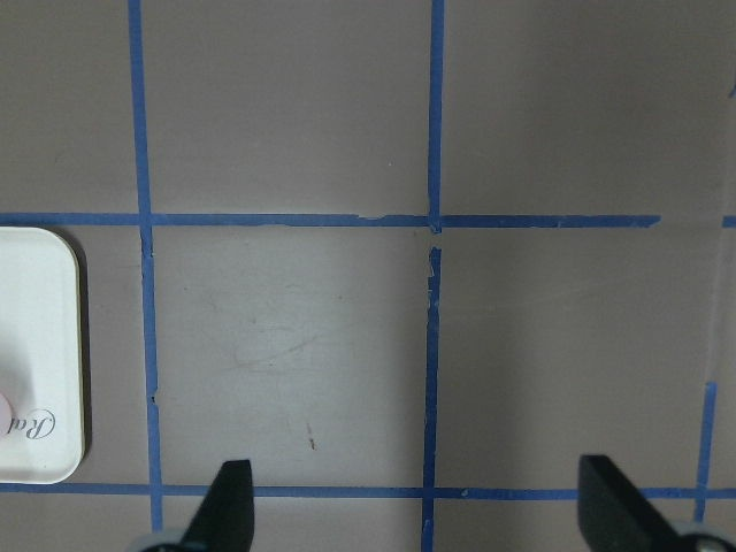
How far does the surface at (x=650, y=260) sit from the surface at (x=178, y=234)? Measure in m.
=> Close to 0.394 m.
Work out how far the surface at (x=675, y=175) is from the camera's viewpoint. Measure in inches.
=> 17.1 in.
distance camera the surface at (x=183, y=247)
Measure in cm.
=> Estimated at 44.7 cm.
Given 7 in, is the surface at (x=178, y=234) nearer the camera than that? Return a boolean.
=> false
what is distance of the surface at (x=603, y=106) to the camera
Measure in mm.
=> Roughly 429 mm.
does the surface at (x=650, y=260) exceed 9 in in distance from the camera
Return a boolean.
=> true
